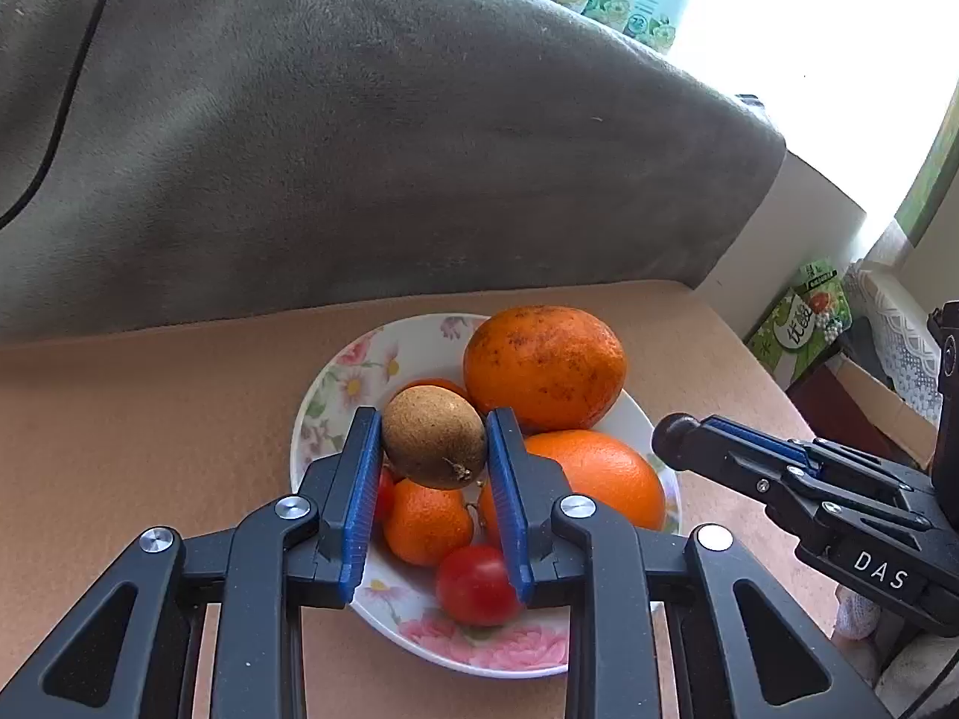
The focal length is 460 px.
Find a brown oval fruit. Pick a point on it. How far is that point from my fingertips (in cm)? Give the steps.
Where the fingertips would meet: at (434, 421), depth ~ 13.1 cm
Brown oval fruit: at (553, 364), depth ~ 16.9 cm
Ahead = object depth - fingertip depth = 16.9 - 13.1 = 3.8 cm
Right of the fingertips ~ 4.5 cm
Down from the fingertips ~ -1.1 cm
Distance = sqrt(ahead**2 + right**2 + down**2) = sqrt(3.8**2 + 4.5**2 + (-1.1)**2) = 6.0 cm
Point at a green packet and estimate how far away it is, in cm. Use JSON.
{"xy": [809, 316], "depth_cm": 55.4}
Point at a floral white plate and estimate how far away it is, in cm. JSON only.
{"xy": [425, 347], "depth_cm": 22.8}
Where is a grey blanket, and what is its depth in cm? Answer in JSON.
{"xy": [301, 118], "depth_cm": 15.2}
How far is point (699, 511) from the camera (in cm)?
21.4
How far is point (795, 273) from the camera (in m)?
0.581
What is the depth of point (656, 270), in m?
0.367
